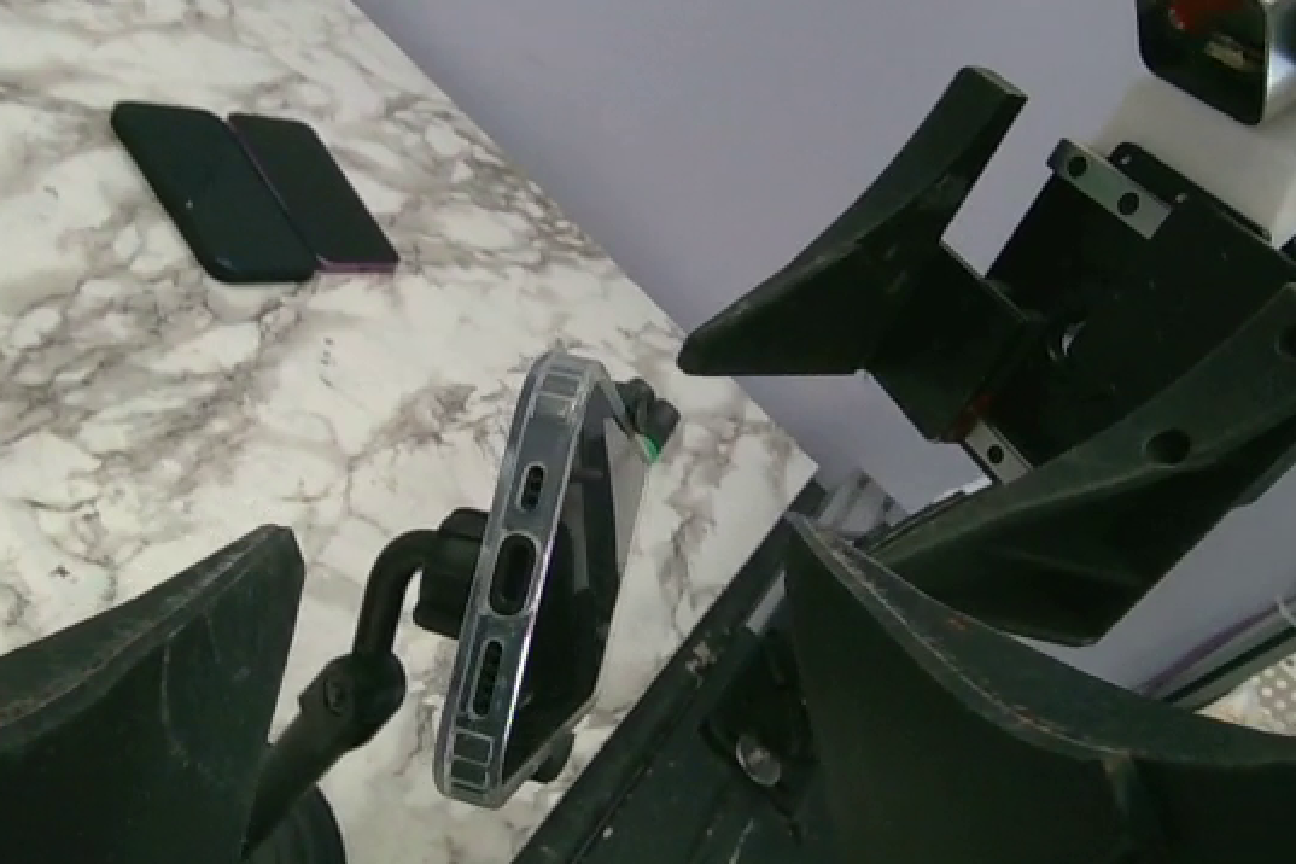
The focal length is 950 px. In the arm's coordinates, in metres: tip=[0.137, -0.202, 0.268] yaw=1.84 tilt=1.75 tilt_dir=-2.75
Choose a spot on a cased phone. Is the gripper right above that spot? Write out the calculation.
Cased phone: pixel (573, 462)
Where the gripper would land: (542, 546)
Error right in the picture: about -0.001 m
Error up in the picture: about 0.010 m
Picture right, in the arm's axes = (cos(yaw), sin(yaw)) = (cos(1.84), sin(1.84)) = (-0.266, 0.964)
Picture up, in the arm's axes = (-sin(yaw), cos(yaw)) = (-0.964, -0.266)
Move = error right * picture right + error up * picture up = -0.001 * (-0.266, 0.964) + 0.010 * (-0.964, -0.266) = (-0.009, -0.004) m
Goal = tip + move = (0.137, -0.202) + (-0.009, -0.004) = (0.128, -0.206) m
Length of the move = sqrt((-0.009)^2 + (-0.004)^2) = 0.010 m
Lined up (within 0.02 m)? 0.010 < 0.02, so yes
